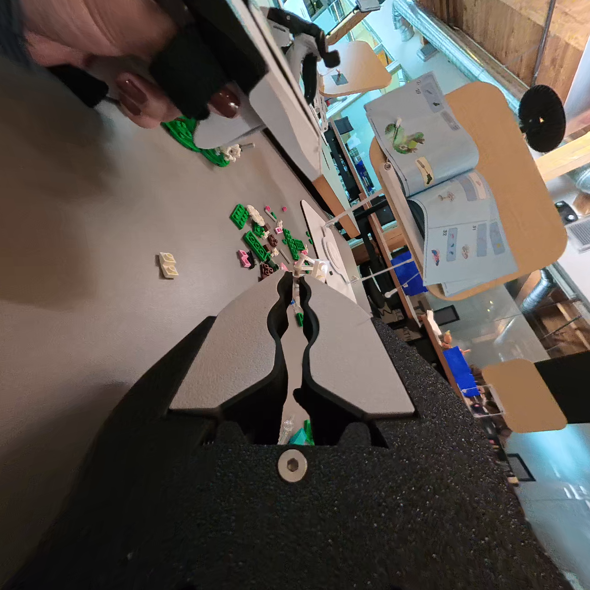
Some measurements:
What's the as-the-crow-flies distance from the spot at [441, 351] to the spot at [589, 119]? Use cm. No need to be exact.
260

What's the as-the-crow-flies distance from the spot at [520, 387] to the spot at [587, 588]? Use cm. No need to be exact.
288

What's the as-the-crow-flies distance from the spot at [554, 400] to the spot at [436, 10]? Use cm. No need to be exact.
707

Camera distance of the spot at [436, 10]? Use cm. No need to be exact.
474

how far away is the spot at [441, 351] from the camera in this shot
Use cm. No need to be exact.
149

Which of the spot at [587, 588] and the spot at [393, 534] is at the front, depth-wise?
spot at [393, 534]

